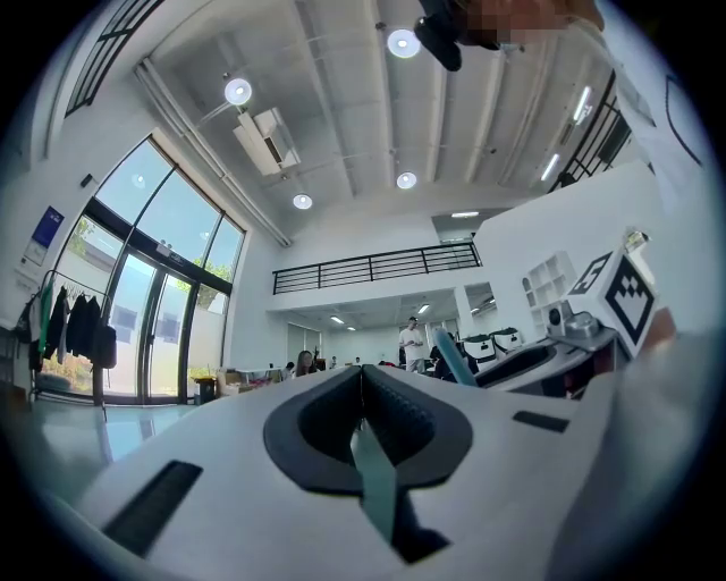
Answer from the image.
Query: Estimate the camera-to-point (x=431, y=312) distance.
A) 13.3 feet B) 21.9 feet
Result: B) 21.9 feet
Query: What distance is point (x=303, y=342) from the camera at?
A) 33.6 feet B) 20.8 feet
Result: B) 20.8 feet
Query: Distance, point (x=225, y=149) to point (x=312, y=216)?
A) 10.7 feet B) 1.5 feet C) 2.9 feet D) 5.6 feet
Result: A) 10.7 feet
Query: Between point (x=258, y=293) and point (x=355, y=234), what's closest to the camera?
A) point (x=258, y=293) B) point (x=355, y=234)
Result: A) point (x=258, y=293)
